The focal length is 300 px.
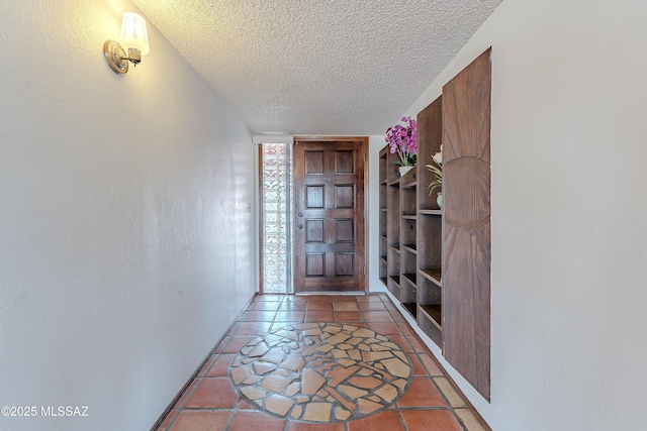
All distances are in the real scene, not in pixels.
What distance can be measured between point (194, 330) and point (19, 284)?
1351mm

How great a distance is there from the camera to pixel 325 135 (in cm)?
393

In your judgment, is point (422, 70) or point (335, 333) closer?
point (422, 70)

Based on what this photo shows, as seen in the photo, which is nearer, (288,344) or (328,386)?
(328,386)

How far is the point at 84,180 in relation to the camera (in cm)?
109

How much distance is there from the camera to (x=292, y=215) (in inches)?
159

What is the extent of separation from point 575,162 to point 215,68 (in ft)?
6.84

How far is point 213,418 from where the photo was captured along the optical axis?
166 cm

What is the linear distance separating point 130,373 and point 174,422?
503mm

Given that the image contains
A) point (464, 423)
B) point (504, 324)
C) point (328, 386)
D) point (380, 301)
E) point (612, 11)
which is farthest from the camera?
point (380, 301)

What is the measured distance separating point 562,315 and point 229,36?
6.65 ft

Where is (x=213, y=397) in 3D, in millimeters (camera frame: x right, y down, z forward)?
(-687, 1140, 1850)

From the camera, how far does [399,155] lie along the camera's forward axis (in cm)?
291

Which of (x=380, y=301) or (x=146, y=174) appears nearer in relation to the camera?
(x=146, y=174)

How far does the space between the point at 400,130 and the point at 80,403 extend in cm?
262

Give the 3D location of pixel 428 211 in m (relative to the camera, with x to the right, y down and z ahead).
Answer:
(0.74, -0.03, 2.08)

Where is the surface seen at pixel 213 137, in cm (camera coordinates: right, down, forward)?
(-91, -64, 244)

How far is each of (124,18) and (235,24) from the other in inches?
20.4

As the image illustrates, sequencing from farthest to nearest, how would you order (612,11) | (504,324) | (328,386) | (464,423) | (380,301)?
(380,301) > (328,386) > (464,423) > (504,324) > (612,11)

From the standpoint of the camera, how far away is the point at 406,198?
9.19 feet

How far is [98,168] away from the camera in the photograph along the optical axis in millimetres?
1160

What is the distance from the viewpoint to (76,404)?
1038 mm

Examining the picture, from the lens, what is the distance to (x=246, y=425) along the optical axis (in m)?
1.61
